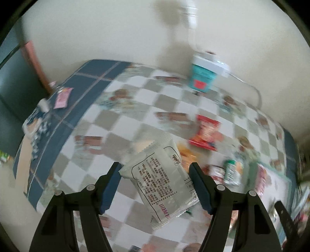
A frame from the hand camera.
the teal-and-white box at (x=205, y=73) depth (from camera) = 314 mm
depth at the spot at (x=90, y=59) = 501 mm
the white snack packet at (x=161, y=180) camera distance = 102 mm
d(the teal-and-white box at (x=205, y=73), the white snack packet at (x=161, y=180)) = 348 mm
